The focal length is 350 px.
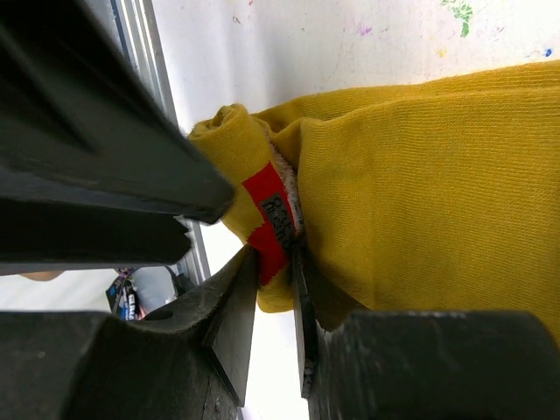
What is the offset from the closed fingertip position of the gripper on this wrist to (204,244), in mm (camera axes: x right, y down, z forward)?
(-63, 12, 136)

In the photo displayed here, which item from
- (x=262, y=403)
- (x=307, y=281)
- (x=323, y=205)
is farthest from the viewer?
(x=262, y=403)

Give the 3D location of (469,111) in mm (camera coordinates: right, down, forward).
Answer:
(42, -22, 79)

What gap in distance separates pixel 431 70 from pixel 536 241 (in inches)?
1.93

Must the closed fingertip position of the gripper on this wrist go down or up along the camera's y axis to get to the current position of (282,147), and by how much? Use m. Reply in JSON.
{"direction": "up", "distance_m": 0.041}

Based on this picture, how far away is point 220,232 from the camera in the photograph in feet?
0.814

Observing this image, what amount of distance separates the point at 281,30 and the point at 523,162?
10.0cm

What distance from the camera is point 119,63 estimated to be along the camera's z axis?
3.02 inches

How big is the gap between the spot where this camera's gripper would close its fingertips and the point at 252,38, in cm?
9.3

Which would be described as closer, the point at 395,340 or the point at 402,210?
the point at 395,340

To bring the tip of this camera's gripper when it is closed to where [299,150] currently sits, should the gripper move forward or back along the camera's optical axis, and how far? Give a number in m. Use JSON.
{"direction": "back", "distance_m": 0.020}

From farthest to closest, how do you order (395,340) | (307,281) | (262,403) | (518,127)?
(262,403)
(307,281)
(518,127)
(395,340)

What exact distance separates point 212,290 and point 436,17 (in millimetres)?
91

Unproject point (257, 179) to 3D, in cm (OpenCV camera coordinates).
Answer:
(-1.0, -1.0, 12.2)

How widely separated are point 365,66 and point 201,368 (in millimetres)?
94

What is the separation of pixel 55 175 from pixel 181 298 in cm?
4.1

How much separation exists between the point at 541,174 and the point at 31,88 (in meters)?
0.104

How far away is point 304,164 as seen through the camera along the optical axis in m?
0.121

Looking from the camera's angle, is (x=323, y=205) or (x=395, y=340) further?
(x=323, y=205)

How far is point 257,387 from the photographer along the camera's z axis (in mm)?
281

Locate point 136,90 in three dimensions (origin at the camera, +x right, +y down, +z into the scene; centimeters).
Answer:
(-3.5, -2.8, 8.0)

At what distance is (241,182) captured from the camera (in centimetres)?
12.0

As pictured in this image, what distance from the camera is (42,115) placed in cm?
6.8

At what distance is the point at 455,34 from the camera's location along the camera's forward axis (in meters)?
0.083

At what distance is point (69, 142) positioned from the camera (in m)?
0.069

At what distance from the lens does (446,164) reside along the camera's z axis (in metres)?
0.087
